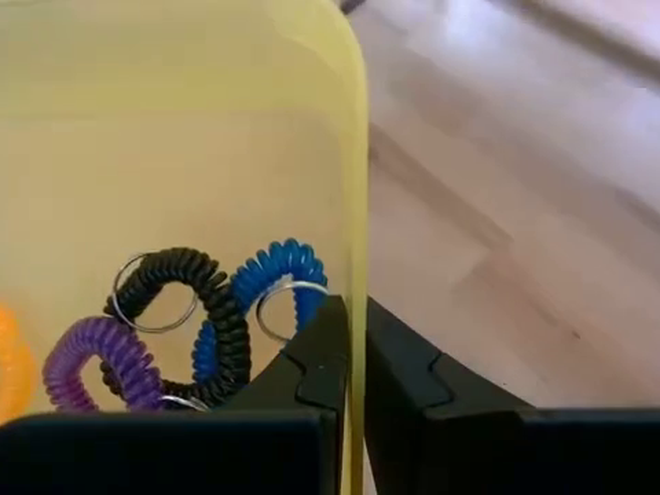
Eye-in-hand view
Input: Please give distance of pixel (546,376) from pixel (406,79).
A. 0.350 meters
B. 0.235 meters
C. 0.158 meters
Output: B. 0.235 meters
Input: Estimate the real-world distance between pixel (645,171) and pixel (387,99).
A. 0.041 meters
B. 0.181 meters
C. 0.110 meters
D. 0.067 meters
Output: B. 0.181 meters
Input: Distance of pixel (604,366) from the lens?
A. 0.256 meters
B. 0.136 meters
Output: A. 0.256 meters
Input: How far does the camera sit from pixel (645,171)?
A. 0.455 meters
B. 0.298 meters
Output: B. 0.298 meters
Input: Judge whether pixel (406,79) lies more than 0.3 meters away from the camera.
A. Yes
B. No
Output: A. Yes
